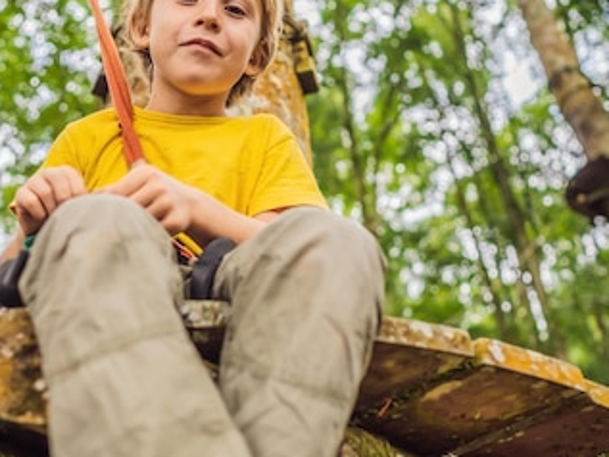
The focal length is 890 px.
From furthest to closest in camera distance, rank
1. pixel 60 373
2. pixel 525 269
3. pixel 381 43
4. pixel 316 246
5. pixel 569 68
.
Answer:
pixel 381 43 > pixel 525 269 > pixel 569 68 > pixel 316 246 > pixel 60 373

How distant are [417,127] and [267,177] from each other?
38.7ft

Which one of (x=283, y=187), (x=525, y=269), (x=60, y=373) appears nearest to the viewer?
(x=60, y=373)

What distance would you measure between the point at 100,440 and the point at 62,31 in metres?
10.3

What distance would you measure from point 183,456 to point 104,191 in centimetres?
59

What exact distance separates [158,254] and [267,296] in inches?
7.1

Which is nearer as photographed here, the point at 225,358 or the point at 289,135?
the point at 225,358

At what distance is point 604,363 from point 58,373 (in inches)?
588

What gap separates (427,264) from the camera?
1439cm

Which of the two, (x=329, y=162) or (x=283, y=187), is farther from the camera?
(x=329, y=162)

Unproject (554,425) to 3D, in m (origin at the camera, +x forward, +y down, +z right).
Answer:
(1.80, 0.38, 0.48)

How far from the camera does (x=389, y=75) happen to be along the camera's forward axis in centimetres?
1263

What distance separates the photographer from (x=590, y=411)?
1.75 m

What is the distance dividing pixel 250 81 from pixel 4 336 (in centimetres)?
124

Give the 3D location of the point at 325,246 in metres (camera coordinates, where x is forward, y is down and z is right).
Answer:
(1.41, 0.03, 0.03)

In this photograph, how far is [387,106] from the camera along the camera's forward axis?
40.1ft

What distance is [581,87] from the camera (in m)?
7.94

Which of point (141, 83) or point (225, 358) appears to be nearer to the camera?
point (225, 358)

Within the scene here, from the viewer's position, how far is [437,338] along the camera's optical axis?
5.04 feet

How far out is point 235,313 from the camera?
139 centimetres

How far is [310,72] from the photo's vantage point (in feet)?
10.2

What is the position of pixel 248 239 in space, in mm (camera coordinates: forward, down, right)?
(1546, 18, -97)

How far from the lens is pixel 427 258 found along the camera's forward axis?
47.0 ft
